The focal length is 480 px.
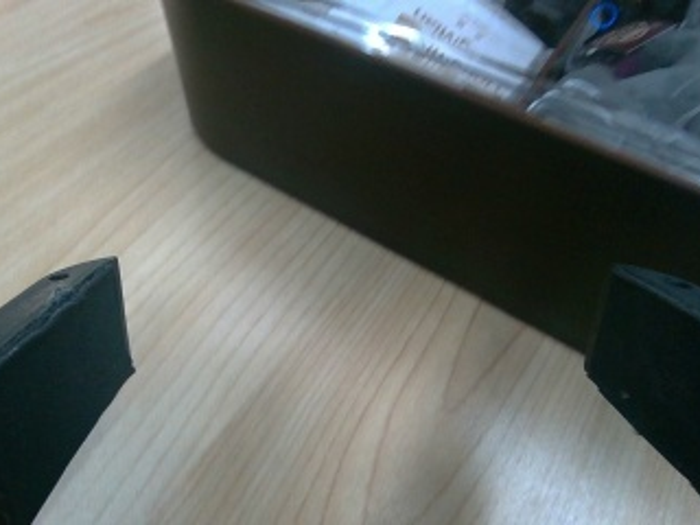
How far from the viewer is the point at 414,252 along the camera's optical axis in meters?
0.148

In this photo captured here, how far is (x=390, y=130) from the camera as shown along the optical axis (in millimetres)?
120

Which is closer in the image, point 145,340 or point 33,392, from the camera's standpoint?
point 33,392

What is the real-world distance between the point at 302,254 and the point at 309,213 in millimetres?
17

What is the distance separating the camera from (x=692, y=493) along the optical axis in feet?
0.402

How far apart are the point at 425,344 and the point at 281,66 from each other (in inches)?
3.40

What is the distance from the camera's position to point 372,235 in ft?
0.505

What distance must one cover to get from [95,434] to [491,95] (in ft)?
0.406

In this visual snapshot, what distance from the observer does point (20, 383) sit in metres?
0.059

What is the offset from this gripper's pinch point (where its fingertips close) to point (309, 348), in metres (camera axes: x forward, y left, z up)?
(0.020, 0.012, -0.017)

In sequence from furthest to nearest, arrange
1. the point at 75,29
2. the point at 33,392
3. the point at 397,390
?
the point at 75,29 → the point at 397,390 → the point at 33,392

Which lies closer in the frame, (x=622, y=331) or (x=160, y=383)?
(x=622, y=331)

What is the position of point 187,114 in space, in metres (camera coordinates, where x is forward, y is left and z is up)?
(0.184, 0.065, 0.059)

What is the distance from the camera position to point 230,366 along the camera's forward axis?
0.423 feet

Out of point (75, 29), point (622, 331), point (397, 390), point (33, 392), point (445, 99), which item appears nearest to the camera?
point (33, 392)

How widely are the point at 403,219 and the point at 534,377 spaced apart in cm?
5.7

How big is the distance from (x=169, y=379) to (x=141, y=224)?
0.056 metres

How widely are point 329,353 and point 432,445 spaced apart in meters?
0.036

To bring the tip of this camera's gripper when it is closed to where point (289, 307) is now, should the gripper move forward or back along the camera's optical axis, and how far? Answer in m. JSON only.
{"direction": "forward", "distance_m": 0.027}

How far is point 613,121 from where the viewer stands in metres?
0.123

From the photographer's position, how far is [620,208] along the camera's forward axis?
4.01 inches

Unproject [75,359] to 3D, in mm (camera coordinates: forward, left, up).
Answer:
(71, 43, -15)

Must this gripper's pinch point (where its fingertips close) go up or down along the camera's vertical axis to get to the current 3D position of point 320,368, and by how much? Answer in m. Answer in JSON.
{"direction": "down", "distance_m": 0.022}

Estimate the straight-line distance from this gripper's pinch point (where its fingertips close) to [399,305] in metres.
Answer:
0.034

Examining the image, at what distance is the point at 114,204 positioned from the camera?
0.157m

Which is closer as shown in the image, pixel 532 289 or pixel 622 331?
pixel 622 331

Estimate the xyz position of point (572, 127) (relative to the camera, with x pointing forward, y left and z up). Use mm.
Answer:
(98, -44, 27)
